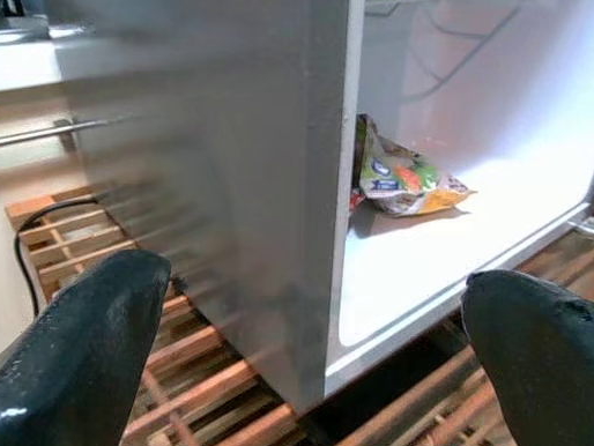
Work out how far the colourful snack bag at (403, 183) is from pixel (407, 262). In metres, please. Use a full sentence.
The colourful snack bag at (403, 183) and pixel (407, 262) are 0.098 m apart.
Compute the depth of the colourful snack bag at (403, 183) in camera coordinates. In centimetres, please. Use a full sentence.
The range from the camera to the colourful snack bag at (403, 183) is 43.9 cm.
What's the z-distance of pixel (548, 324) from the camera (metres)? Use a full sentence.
The camera sees pixel (548, 324) at a depth of 0.076 m.
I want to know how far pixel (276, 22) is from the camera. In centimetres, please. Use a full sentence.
Pixel (276, 22) lies at roughly 19.9 cm from the camera.
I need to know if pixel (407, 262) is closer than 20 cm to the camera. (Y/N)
N.
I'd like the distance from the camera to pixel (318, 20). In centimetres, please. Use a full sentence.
The distance between the lens and pixel (318, 20) is 18.1 cm.
